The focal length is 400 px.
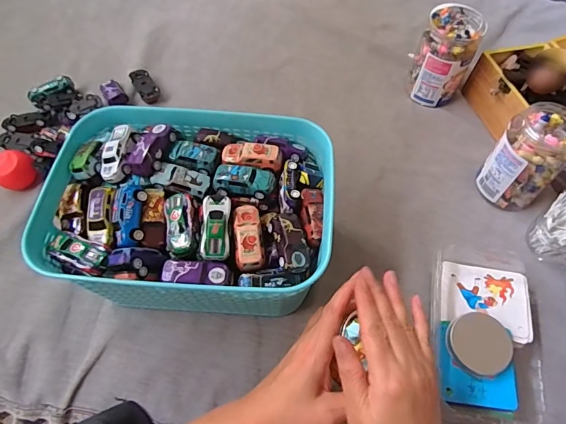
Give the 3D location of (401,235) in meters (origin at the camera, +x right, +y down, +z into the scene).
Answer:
(0.158, 0.032, 0.531)

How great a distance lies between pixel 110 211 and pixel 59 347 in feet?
0.599

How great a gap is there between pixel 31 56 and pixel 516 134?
2.528 ft

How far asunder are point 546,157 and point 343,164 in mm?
256

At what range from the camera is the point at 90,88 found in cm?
67.1

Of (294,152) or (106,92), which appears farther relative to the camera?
(106,92)

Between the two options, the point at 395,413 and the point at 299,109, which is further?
the point at 299,109

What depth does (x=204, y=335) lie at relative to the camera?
1.524 feet

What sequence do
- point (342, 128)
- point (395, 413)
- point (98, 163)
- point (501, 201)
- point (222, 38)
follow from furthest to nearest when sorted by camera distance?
point (222, 38)
point (342, 128)
point (501, 201)
point (98, 163)
point (395, 413)

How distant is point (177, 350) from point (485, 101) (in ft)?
1.872

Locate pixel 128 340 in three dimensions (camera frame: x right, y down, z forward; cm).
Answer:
(-17.4, 14.6, 46.7)

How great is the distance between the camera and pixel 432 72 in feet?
1.971

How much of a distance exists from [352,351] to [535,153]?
35.5 cm

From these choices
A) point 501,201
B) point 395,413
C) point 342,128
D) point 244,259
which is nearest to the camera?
point 395,413

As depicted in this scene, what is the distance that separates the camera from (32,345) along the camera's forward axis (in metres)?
0.468

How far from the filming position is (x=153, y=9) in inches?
30.02

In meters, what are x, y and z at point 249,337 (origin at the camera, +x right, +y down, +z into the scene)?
(-0.038, 0.145, 0.469)

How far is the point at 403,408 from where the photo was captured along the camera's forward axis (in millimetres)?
283

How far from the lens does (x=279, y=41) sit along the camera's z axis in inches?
28.65

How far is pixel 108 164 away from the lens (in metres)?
0.425

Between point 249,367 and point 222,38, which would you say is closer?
point 249,367

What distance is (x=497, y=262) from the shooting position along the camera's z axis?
0.465 meters

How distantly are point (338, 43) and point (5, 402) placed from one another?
712 millimetres
